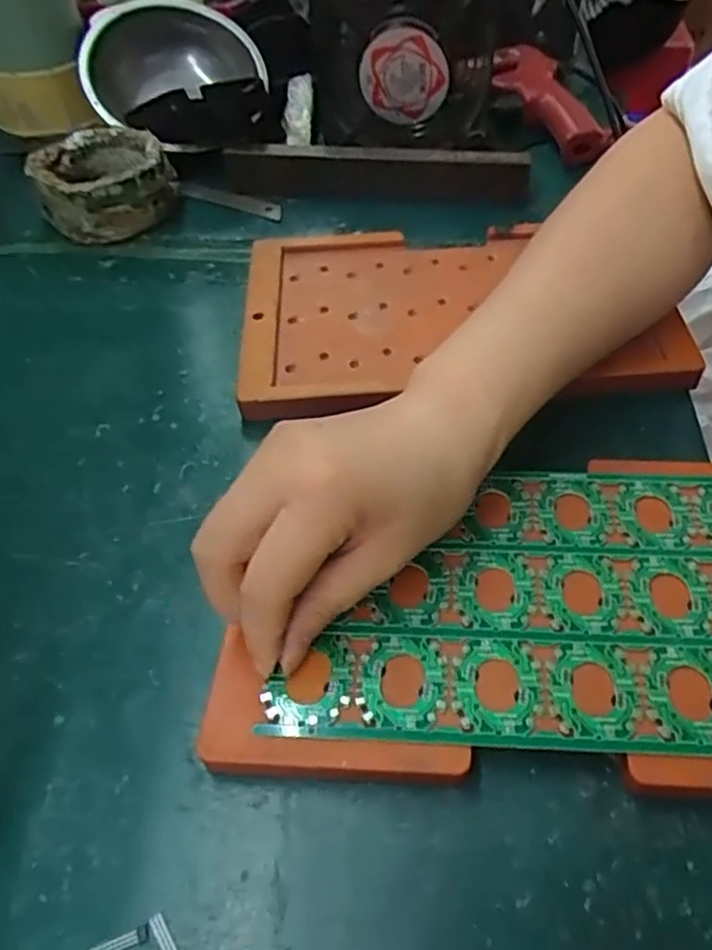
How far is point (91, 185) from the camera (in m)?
0.441
